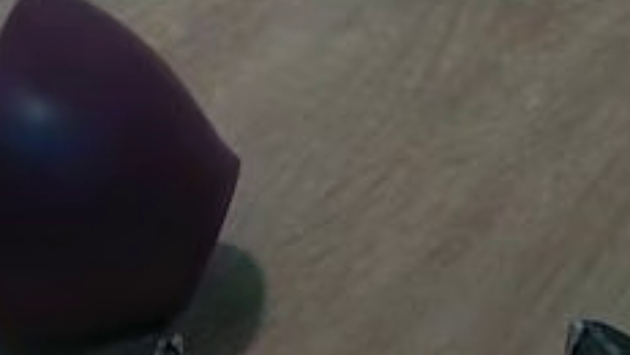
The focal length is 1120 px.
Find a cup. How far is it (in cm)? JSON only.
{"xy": [69, 173], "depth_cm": 22.8}
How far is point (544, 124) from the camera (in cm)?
30.1
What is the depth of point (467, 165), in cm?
29.3
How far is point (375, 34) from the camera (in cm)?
35.4
